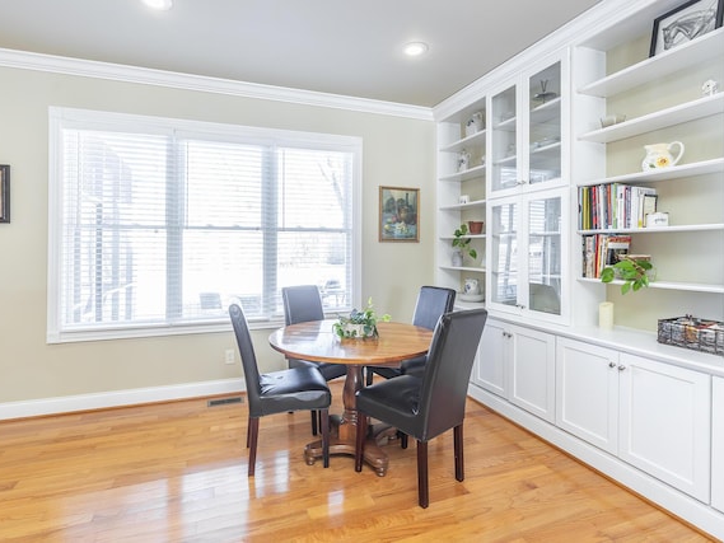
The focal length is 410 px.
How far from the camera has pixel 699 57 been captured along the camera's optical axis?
2286mm

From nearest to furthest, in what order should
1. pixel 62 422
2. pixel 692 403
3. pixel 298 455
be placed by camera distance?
pixel 692 403
pixel 298 455
pixel 62 422

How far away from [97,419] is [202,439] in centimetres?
99

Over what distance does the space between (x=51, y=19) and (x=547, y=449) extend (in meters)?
4.21

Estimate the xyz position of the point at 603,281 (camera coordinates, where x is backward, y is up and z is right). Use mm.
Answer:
(-2534, -61, 1453)

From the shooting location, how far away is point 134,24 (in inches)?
103

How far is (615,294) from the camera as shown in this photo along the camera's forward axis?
283 centimetres

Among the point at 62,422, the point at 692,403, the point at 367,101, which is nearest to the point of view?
the point at 692,403

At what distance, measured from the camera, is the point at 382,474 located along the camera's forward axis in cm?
237

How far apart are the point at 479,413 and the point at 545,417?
0.61 metres

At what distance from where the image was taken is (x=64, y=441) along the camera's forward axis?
2.75m

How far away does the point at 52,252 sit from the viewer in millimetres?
3127

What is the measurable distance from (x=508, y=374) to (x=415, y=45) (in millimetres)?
2515

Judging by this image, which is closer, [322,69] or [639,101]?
[639,101]

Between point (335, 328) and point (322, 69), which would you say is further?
point (322, 69)

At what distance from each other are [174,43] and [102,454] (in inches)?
110

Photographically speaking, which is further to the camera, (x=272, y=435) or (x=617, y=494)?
(x=272, y=435)

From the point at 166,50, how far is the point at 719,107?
3.42 meters

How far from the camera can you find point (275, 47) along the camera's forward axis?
2.95m

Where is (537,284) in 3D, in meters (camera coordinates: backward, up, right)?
(-3.07, -0.09, 1.28)

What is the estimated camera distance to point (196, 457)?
257 cm

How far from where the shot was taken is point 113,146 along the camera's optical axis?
3280 millimetres

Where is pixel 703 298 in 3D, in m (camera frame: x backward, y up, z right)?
(-2.36, -0.15, 1.90)
